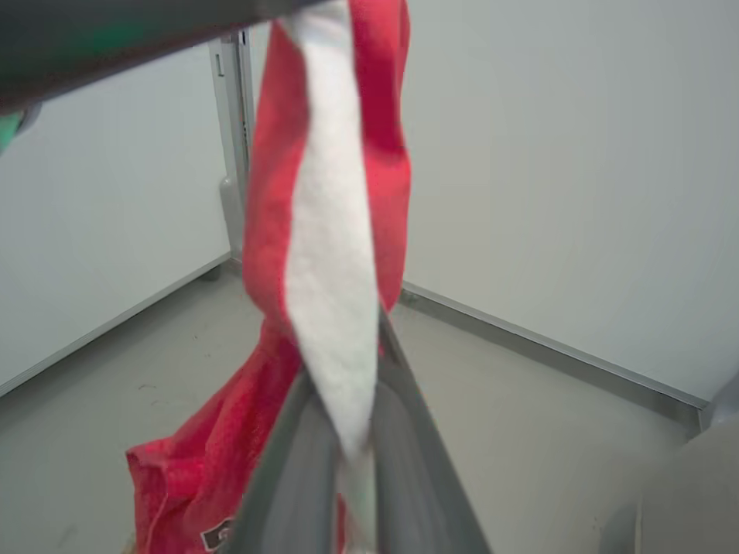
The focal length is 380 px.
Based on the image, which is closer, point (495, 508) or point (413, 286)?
point (495, 508)

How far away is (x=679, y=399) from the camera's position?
640 millimetres

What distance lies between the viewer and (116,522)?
45.3 cm

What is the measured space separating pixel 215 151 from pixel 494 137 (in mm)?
491

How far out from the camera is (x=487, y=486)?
21.91 inches

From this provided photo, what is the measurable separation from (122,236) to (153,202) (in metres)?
0.08

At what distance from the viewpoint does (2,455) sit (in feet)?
1.62

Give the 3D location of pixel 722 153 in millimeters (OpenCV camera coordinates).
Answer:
(424, -149, 469)

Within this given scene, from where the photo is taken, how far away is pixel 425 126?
2.022ft

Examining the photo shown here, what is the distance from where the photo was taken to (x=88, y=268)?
0.56 meters

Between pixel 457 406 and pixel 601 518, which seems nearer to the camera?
pixel 601 518

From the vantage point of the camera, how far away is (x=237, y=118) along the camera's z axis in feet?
2.49

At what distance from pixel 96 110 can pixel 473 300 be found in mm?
684

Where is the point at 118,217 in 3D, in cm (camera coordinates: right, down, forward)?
(-40.2, -9.6, 57.4)

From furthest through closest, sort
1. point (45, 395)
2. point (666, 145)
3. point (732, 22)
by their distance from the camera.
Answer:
point (45, 395) > point (666, 145) > point (732, 22)

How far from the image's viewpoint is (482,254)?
26.81 inches

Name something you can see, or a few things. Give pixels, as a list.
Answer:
- clothing (326, 254)

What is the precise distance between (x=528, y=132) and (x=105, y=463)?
2.534 feet
